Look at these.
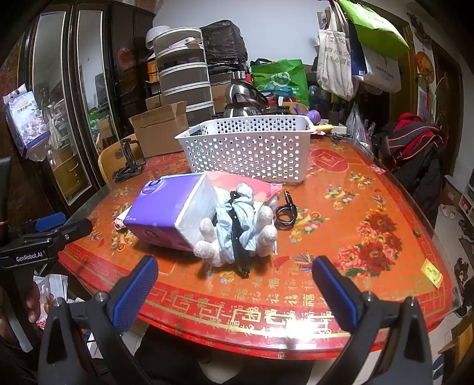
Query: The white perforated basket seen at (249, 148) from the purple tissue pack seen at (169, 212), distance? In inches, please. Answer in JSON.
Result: {"answer_in": 8.2}
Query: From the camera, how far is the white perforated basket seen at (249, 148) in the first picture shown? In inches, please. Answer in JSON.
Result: {"answer_in": 13.7}
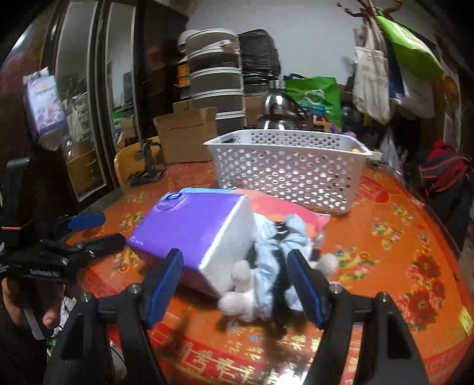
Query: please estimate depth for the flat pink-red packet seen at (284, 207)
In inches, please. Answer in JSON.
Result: {"answer_in": 10.7}
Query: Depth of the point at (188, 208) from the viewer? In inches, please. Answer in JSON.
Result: {"answer_in": 7.6}
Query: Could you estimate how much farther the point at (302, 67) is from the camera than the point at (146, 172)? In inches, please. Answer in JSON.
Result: {"answer_in": 22.4}
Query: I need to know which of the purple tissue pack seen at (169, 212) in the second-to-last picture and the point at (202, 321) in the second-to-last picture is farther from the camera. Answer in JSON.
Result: {"answer": "purple tissue pack seen at (169, 212) in the second-to-last picture"}
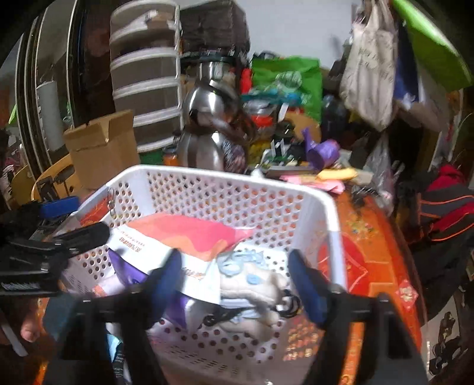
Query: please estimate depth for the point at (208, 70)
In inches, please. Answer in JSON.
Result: {"answer_in": 11.2}
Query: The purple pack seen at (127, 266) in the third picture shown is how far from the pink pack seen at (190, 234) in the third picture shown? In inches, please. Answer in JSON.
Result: {"answer_in": 3.0}
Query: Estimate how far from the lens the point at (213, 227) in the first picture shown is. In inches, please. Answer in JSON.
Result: {"answer_in": 8.4}
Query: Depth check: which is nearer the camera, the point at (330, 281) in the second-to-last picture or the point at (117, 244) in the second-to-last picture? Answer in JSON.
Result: {"answer": "point at (117, 244) in the second-to-last picture"}
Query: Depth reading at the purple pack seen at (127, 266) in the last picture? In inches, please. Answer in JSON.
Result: {"answer_in": 5.9}
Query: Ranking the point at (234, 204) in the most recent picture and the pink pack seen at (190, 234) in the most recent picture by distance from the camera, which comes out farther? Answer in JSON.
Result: {"answer": "point at (234, 204) in the most recent picture"}
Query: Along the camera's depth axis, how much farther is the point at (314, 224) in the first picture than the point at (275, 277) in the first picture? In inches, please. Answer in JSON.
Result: {"answer_in": 2.5}
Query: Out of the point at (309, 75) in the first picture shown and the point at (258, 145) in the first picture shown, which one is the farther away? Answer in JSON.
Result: {"answer": "point at (309, 75) in the first picture shown"}
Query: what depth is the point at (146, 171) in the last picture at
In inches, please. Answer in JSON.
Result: {"answer_in": 10.7}
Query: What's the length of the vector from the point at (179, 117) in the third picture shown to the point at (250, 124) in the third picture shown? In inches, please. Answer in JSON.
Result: {"answer_in": 13.4}
